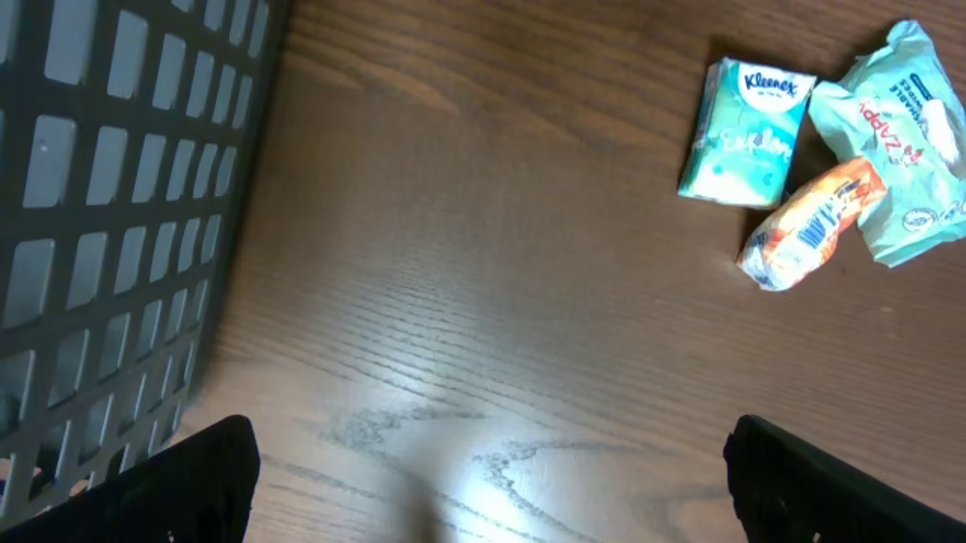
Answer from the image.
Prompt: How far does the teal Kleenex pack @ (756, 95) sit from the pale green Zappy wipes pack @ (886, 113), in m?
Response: ~0.067 m

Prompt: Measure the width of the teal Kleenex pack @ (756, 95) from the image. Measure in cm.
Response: ~5.1 cm

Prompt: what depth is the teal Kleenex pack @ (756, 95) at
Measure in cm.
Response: ~25.6 cm

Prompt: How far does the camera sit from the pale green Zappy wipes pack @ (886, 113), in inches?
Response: ~10.0 in

